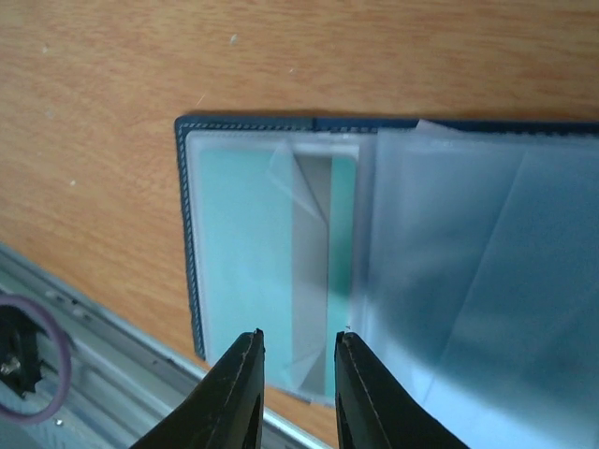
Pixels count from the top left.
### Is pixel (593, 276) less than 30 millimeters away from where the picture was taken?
nope

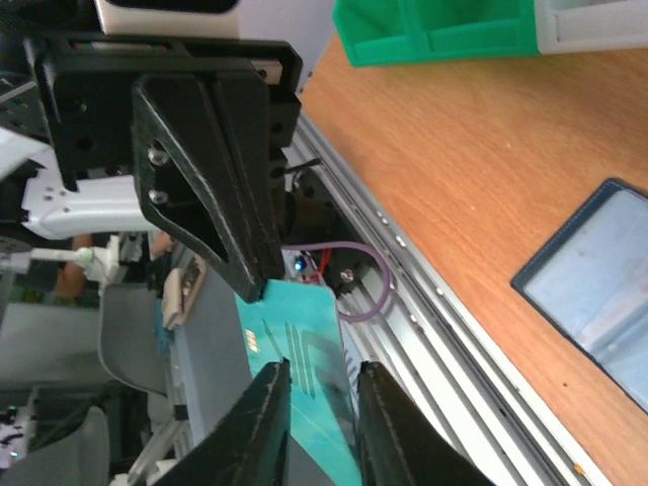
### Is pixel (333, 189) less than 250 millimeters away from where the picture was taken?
nope

